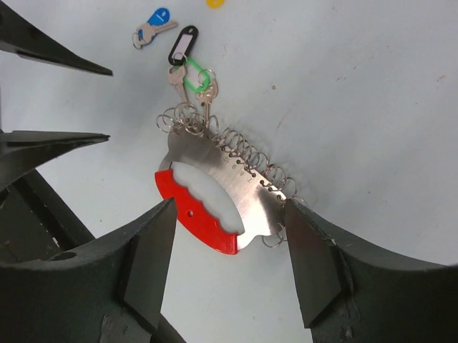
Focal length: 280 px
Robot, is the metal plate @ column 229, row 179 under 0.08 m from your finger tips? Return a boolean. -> false
